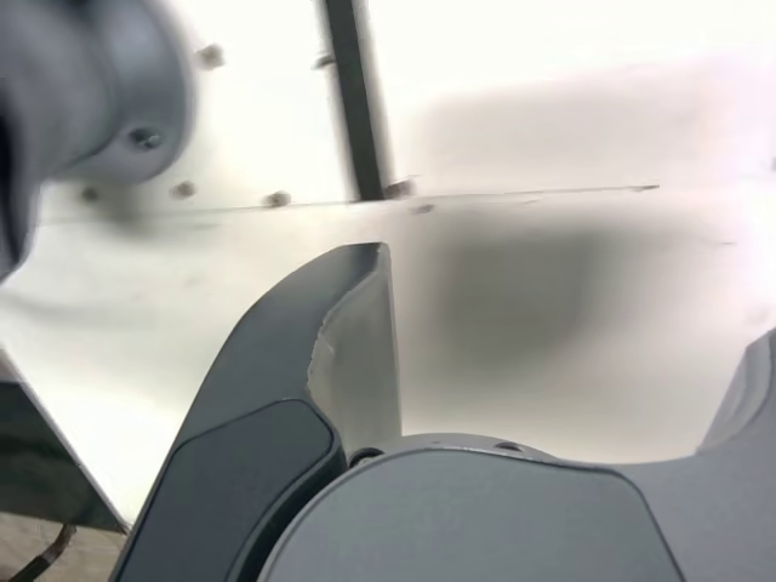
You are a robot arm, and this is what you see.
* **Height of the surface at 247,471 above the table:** 18 cm
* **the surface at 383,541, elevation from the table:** 19 cm
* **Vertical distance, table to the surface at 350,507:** 19 cm
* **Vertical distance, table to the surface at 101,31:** 2 cm
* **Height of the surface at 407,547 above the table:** 19 cm
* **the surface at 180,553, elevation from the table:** 19 cm
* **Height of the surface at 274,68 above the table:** 0 cm
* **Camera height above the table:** 22 cm
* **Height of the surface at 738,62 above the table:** 0 cm
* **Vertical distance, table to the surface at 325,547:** 19 cm
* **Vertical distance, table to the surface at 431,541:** 19 cm
